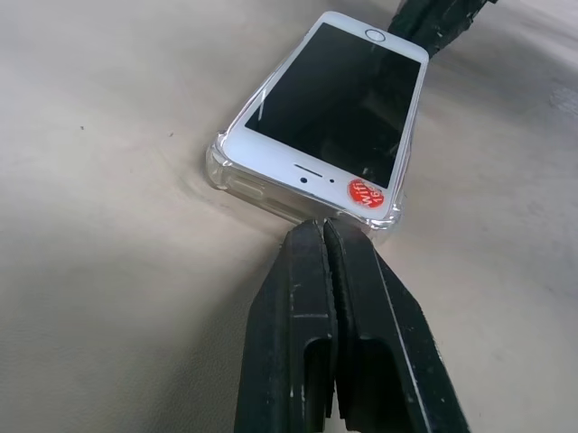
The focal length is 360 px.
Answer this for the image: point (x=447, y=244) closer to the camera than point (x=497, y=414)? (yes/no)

No.

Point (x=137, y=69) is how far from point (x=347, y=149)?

8.3 cm.

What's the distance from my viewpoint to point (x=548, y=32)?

27.1 cm.

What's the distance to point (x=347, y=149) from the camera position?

12.1 cm.

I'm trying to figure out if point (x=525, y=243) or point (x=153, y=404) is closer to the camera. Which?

Point (x=153, y=404).

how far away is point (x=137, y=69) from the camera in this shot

13.1 cm.

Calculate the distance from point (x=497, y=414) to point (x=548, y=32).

30.3 cm.

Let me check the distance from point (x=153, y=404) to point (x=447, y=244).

10.1 cm.

